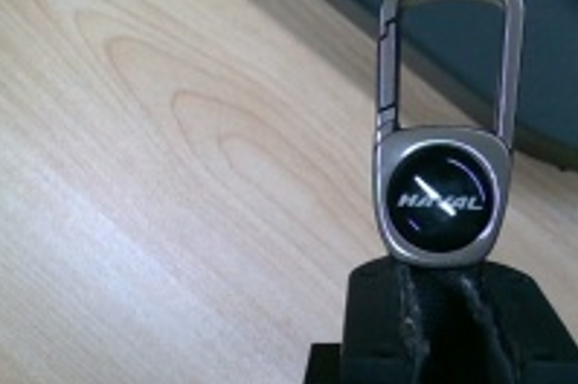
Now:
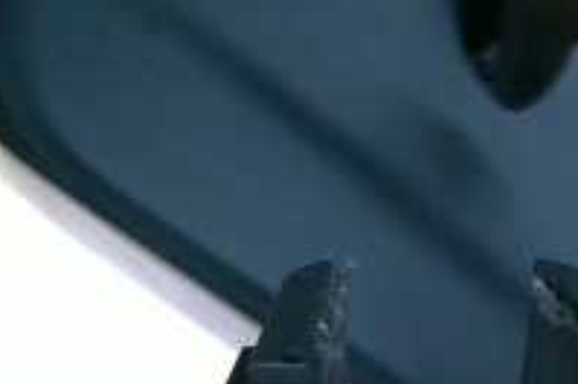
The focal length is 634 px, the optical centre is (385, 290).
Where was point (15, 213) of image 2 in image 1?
out of view
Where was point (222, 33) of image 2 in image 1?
out of view
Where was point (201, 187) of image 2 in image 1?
out of view
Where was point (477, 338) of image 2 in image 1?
[564, 55]
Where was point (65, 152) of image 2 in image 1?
out of view
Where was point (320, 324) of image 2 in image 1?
on the gripper
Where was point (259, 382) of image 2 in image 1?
on the gripper
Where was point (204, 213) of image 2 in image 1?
out of view
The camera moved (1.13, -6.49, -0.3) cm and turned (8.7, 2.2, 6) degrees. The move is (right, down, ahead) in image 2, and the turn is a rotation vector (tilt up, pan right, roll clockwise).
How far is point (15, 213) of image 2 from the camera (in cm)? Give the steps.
In image 1: out of view, so can't triangulate
Estimated depth ≈ 22.8 cm
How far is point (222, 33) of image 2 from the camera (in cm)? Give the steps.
In image 1: out of view, so can't triangulate
Estimated depth ≈ 22.9 cm
